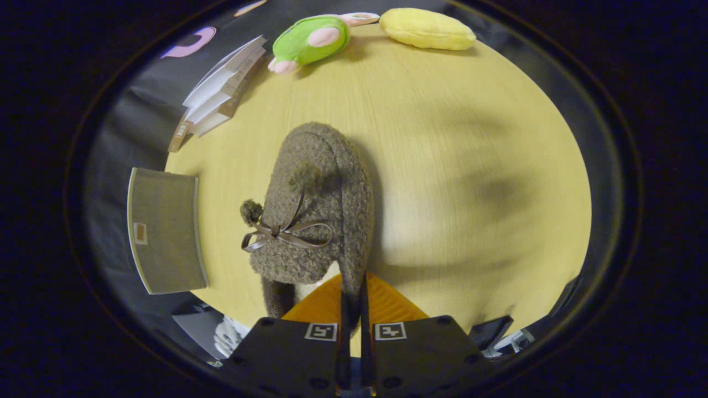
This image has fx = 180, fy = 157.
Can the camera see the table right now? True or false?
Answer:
True.
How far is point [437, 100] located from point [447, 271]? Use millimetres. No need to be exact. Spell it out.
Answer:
Two hundred twenty-one millimetres.
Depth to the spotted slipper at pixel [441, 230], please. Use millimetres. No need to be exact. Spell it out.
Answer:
Not in frame.
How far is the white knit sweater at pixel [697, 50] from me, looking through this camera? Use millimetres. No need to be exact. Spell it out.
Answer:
Not in the image.
